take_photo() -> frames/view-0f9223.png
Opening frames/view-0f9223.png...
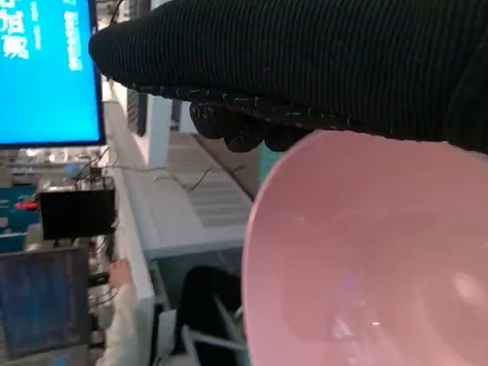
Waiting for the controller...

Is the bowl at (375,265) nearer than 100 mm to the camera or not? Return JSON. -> {"estimate": false}
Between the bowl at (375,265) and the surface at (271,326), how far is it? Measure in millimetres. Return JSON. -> {"estimate_mm": 65}
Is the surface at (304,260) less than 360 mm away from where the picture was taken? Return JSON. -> {"estimate": true}
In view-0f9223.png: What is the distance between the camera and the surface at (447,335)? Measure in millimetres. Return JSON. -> {"estimate_mm": 151}
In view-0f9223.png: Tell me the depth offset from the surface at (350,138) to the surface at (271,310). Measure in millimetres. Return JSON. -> {"estimate_mm": 41}
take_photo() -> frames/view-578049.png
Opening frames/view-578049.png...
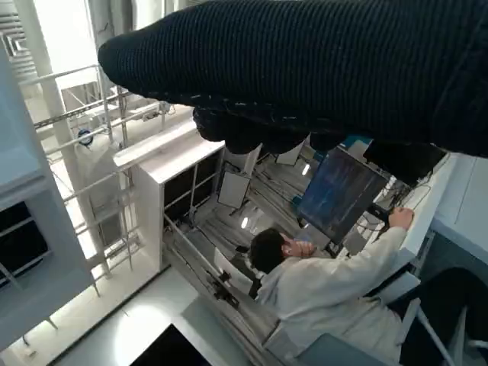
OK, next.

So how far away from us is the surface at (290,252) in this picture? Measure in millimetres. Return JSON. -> {"estimate_mm": 1330}
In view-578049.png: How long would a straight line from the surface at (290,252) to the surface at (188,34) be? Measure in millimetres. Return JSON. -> {"estimate_mm": 1324}
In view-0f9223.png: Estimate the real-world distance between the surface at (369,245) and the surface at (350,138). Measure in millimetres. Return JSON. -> {"estimate_mm": 69}
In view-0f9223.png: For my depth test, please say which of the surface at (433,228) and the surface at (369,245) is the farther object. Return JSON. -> {"estimate": "surface at (369,245)"}
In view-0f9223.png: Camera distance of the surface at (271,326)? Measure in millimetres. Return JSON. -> {"estimate_mm": 179}
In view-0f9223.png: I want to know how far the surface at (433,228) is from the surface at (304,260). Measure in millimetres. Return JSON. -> {"estimate_mm": 68}
